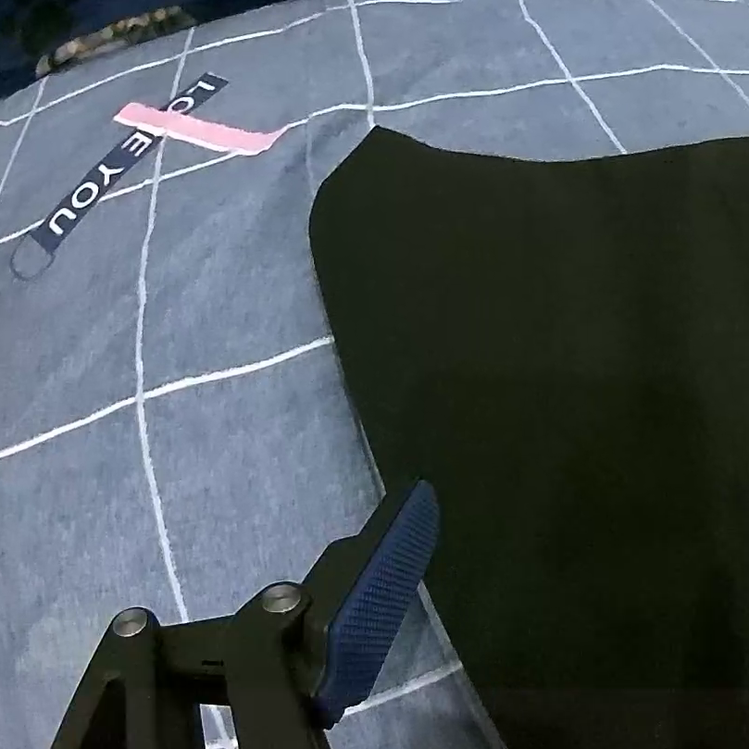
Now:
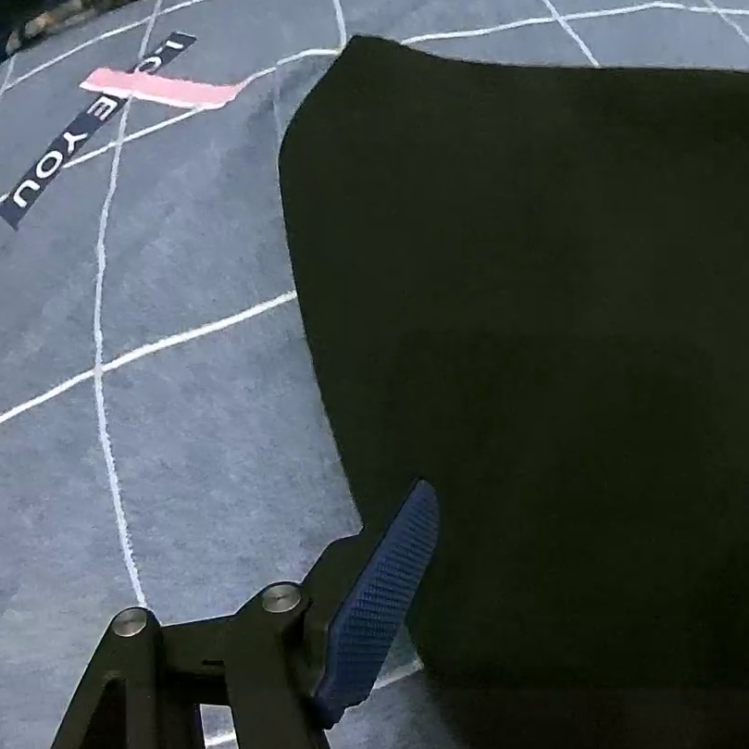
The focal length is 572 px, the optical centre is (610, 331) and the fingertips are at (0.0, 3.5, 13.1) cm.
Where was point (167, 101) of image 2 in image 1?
[201, 143]
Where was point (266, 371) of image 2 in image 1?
[302, 409]
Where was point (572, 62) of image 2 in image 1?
[583, 125]
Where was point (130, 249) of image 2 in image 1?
[170, 287]
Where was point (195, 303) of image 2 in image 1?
[234, 343]
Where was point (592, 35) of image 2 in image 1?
[601, 97]
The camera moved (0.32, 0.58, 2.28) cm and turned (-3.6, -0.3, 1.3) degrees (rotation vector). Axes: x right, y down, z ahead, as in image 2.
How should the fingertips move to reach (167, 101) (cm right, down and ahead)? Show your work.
Same point in image 1: (201, 143)
Lens distortion: too large to triangulate
Estimated depth ~ 19.5 cm
Right of the camera ~ -21.2 cm
Down from the camera ~ -11.0 cm
From the fingertips = (right, down, depth) - fingertips = (-21.2, -11.0, 19.5) - (0.0, 3.5, 13.1) = (-21.2, -14.5, 6.4) cm
Would the fingertips close on that exact spot? no
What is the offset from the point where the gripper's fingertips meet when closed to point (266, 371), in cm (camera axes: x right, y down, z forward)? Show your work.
Same point in image 1: (302, 409)
Lens distortion: too large to triangulate
Estimated depth ~ 15.6 cm
Right of the camera ~ -10.8 cm
Down from the camera ~ 1.3 cm
From the fingertips = (right, down, depth) - fingertips = (-10.8, 1.3, 15.6) - (0.0, 3.5, 13.1) = (-10.8, -2.2, 2.5) cm
Would the fingertips close on that exact spot? no
